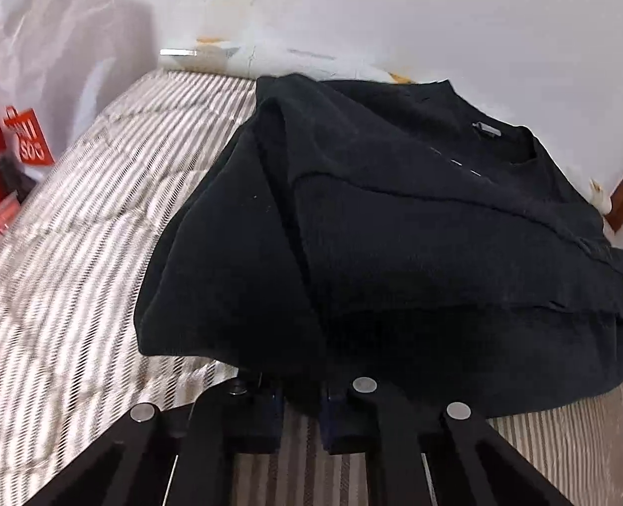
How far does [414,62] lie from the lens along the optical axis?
1.094 ft

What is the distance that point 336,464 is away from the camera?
10.9 cm

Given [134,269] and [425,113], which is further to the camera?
[425,113]

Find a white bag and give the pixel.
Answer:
(53, 51)

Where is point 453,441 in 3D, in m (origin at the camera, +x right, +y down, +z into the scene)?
(0.034, 0.045, 0.056)

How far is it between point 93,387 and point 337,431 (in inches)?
4.29

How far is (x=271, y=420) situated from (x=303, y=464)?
60mm

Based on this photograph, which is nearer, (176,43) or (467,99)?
(176,43)

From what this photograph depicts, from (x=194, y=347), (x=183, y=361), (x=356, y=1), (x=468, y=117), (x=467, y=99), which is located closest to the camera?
(x=194, y=347)

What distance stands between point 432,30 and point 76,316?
0.46 metres

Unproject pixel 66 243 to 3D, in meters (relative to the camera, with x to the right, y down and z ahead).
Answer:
(-0.144, -0.005, 0.137)

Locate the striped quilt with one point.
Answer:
[68, 261]

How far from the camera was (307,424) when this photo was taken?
11.8 cm

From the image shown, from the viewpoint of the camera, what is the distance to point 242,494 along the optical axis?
0.09 metres

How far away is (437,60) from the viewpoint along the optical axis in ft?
1.07

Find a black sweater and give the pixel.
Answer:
(402, 225)

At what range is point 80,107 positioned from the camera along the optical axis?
0.861ft

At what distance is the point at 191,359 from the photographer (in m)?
0.12

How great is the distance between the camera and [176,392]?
112mm

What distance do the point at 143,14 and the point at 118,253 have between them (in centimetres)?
35.8
